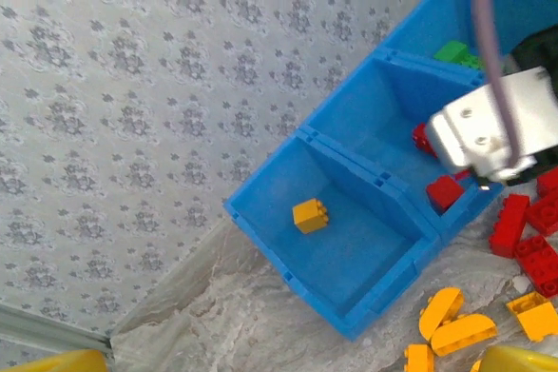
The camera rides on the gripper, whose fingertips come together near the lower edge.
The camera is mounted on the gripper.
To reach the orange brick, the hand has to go right.
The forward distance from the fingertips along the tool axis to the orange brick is 16.7 inches.
